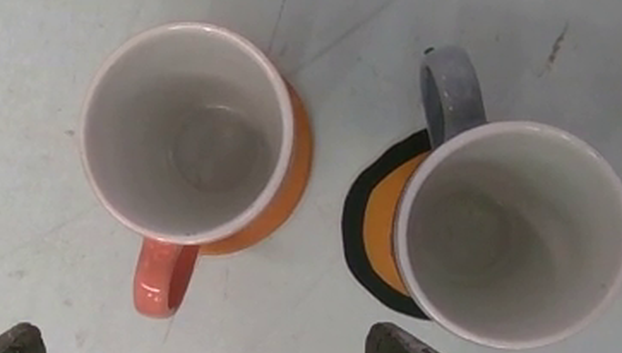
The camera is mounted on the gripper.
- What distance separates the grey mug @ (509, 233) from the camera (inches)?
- 12.1 in
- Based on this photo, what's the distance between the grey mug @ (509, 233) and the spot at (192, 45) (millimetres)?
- 150 mm
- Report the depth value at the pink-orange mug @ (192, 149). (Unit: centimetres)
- 31.3 cm
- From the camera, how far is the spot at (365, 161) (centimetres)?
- 32.3 cm
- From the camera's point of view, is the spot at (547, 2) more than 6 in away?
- yes
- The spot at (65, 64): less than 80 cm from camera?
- yes
